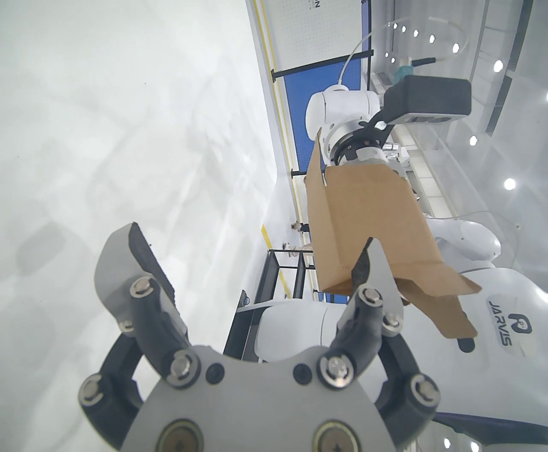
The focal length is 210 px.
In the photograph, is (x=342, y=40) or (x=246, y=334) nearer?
(x=246, y=334)

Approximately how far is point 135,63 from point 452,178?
5.90 m

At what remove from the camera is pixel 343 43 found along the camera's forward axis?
2176 millimetres

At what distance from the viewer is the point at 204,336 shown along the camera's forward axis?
312mm

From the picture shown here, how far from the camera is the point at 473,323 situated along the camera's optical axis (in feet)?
1.00

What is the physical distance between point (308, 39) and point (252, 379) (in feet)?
10.50

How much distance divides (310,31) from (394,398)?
3185mm

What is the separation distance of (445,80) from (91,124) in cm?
29.2

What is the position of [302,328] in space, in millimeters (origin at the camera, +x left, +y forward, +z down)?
(-102, 504, 246)

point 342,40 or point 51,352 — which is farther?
point 342,40

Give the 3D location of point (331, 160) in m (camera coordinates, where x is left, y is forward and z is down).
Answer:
(-0.100, 0.294, -0.101)

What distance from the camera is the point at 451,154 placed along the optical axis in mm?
4255

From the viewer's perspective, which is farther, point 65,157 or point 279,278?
point 279,278

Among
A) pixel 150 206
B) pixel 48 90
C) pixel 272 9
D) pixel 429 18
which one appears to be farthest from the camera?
pixel 429 18

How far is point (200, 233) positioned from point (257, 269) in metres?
1.92

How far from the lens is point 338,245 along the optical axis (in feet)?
0.52

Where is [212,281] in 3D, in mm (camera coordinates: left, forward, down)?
(81, 336, 84)

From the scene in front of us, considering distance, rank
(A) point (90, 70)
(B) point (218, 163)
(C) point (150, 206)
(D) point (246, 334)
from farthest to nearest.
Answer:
(D) point (246, 334) → (B) point (218, 163) → (C) point (150, 206) → (A) point (90, 70)

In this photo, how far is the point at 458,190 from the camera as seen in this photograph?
4.01 meters

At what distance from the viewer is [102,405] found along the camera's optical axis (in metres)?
0.05

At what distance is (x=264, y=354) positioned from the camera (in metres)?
0.53

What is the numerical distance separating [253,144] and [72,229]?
42.7 centimetres

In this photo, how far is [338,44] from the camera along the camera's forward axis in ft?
7.24
